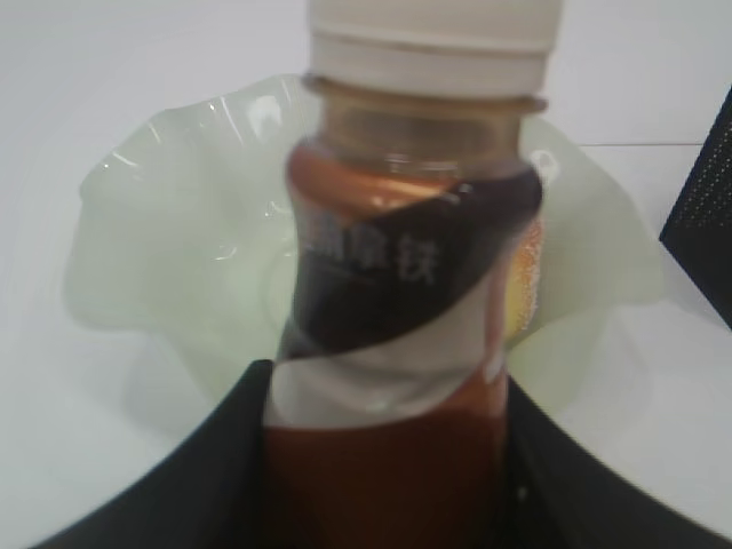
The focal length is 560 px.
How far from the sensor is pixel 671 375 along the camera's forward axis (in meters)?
0.233

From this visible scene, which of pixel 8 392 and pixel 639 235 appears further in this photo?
pixel 639 235

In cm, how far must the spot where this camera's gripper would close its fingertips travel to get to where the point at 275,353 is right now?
11.1

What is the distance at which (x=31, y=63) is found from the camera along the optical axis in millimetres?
424

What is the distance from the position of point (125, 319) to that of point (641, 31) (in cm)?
57.2

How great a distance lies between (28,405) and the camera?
0.204 m

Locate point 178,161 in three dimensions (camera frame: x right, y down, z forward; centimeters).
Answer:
(-8.2, -4.1, 24.7)

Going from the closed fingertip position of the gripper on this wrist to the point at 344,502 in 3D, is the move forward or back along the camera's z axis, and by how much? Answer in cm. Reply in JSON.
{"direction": "back", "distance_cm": 4.4}

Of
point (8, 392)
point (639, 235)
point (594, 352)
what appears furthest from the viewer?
point (639, 235)

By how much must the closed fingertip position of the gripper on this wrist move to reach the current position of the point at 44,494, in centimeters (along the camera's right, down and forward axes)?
(-10.5, 4.4, 5.9)

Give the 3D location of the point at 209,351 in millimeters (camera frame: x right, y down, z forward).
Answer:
(-60, 36, 215)

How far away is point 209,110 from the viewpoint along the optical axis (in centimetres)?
26.3

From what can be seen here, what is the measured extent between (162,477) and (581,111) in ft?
1.359

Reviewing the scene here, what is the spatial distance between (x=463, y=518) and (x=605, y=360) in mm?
178

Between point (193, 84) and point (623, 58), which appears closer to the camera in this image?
point (193, 84)

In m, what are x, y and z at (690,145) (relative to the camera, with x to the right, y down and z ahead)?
(0.221, -0.075, 0.388)

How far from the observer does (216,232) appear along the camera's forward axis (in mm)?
256

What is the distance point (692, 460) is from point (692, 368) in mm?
46

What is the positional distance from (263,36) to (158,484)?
1.571ft

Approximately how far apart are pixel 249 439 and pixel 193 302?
5.90 inches

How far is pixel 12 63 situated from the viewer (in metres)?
0.422

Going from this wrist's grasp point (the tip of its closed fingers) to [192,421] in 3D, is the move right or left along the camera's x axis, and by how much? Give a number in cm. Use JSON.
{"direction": "left", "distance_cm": 6.5}

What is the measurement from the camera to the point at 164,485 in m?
0.075

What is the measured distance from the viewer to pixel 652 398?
0.732ft

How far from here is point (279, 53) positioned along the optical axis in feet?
1.531

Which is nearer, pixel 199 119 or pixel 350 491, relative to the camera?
pixel 350 491

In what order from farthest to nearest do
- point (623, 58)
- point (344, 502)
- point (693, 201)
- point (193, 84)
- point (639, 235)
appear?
point (623, 58) > point (193, 84) > point (639, 235) > point (693, 201) > point (344, 502)
